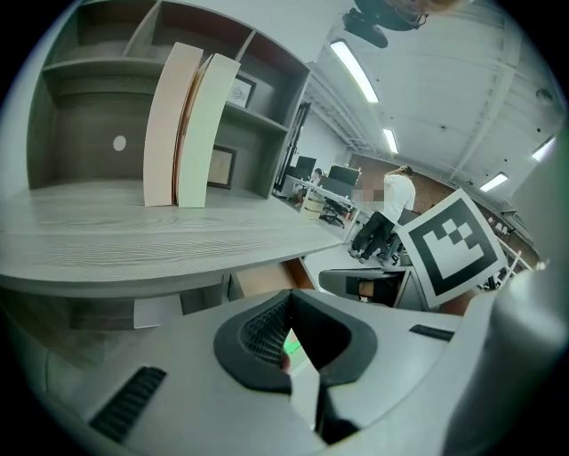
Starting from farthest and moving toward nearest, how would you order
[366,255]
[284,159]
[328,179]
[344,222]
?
[344,222] → [284,159] → [328,179] → [366,255]

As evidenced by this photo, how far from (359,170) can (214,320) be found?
2.650m

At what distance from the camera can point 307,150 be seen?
343.1 cm

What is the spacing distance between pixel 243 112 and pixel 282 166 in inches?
114.46

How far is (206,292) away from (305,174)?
2965 millimetres

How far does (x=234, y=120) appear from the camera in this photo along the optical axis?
1.294ft

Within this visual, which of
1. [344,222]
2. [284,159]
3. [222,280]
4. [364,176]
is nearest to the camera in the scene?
[222,280]

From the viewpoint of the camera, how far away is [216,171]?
0.442 m

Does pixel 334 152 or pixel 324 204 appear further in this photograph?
pixel 334 152

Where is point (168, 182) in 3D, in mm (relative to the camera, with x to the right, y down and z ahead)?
(-240, -89, 210)

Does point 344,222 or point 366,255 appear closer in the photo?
point 366,255

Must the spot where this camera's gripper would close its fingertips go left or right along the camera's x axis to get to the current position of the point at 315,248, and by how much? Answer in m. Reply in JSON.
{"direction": "right", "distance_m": 0.049}

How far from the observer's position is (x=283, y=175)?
3069 millimetres

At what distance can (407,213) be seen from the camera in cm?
155.5

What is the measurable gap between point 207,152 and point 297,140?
3.115 metres

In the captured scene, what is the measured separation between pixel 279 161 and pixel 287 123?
15.3cm

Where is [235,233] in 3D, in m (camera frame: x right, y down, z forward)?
(-0.094, 0.014, 0.230)

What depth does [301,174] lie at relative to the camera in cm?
297.6

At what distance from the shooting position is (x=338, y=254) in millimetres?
1935

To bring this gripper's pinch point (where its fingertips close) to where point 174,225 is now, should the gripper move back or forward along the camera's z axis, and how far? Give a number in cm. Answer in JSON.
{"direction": "forward", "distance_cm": 7.3}

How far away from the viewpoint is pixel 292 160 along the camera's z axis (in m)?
3.345

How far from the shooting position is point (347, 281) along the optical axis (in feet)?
0.411

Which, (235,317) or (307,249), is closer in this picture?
(235,317)

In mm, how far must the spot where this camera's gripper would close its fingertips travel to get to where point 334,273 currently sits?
52

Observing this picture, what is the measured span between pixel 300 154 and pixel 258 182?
3.360 m

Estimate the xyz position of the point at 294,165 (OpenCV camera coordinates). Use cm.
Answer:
(18.2, -160.3, 334.4)

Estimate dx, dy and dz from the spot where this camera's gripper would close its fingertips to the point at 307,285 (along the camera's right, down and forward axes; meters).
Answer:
(0.044, 0.106, 0.233)
